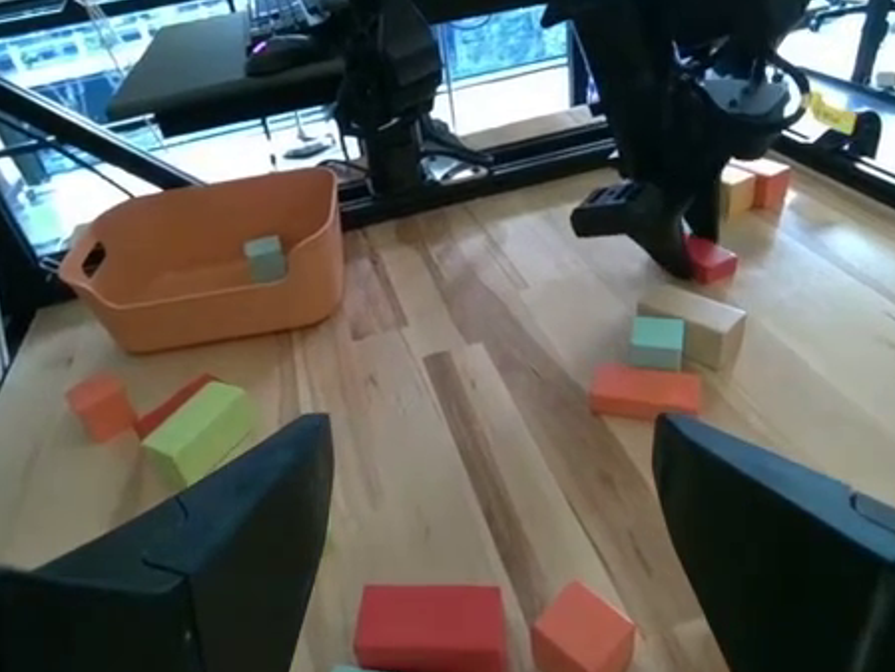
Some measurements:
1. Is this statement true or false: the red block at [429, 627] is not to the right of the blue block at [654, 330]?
True
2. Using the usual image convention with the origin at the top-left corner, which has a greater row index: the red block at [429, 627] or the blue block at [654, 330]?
The red block
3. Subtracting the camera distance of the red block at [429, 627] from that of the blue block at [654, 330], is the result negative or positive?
Positive
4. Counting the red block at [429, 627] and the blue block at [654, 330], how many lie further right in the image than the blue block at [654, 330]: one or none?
None
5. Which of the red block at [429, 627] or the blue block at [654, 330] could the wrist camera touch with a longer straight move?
The blue block
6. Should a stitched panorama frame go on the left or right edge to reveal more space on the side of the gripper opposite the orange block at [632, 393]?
Left
